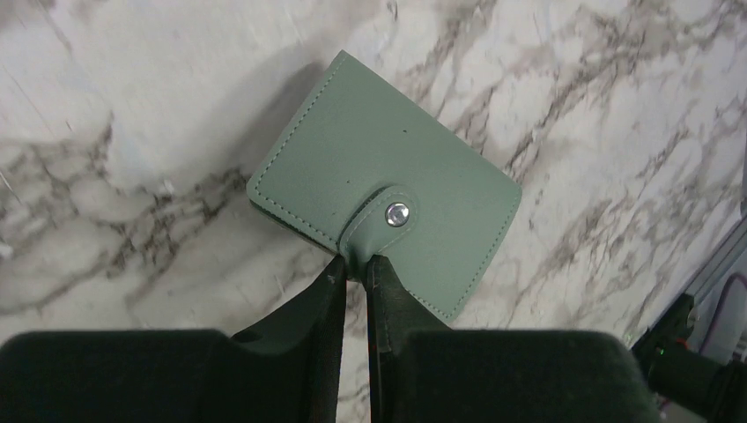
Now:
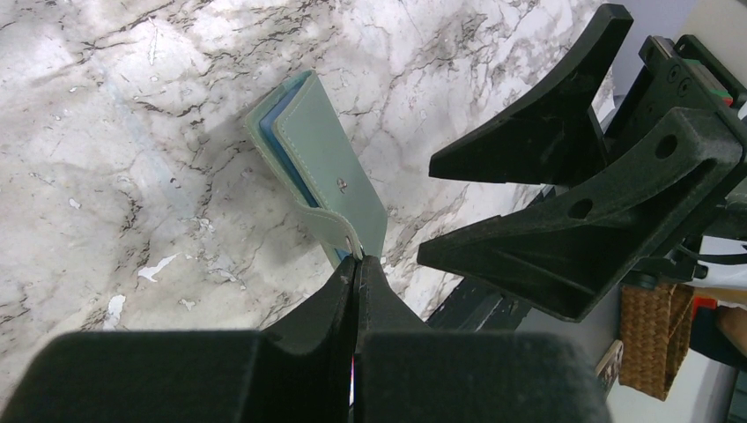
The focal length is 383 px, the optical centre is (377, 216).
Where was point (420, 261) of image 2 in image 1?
moved
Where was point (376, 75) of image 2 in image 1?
[505, 299]
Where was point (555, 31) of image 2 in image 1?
[681, 176]
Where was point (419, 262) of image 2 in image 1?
moved
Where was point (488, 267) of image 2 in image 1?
moved
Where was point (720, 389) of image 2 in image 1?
out of view
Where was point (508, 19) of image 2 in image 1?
[633, 191]
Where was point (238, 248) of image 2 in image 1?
out of view
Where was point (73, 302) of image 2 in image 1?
out of view
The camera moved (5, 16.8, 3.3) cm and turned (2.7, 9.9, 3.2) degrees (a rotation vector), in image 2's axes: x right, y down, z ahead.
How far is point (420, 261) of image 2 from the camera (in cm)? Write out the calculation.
Match in image 1: it moved, so can't triangulate
Depth ≈ 19.0 cm
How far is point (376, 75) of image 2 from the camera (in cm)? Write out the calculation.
Match in image 1: (505, 299)
Lens distortion: small
Without the rotation = (505, 299) rotated by (-2.7, -9.9, -3.2) degrees = (440, 309)
Shift in y = 309 - 75 = 234 px
Pixels from centre = 309 - 216 = 93 px
Depth = (focal length × move down - pixels from centre × move ahead) / shift = (383 × 16.8 - 93 × 3.3) / 234 = (6434.4 - 306.9) / 234 = 6127.5 / 234 = 26.2 cm
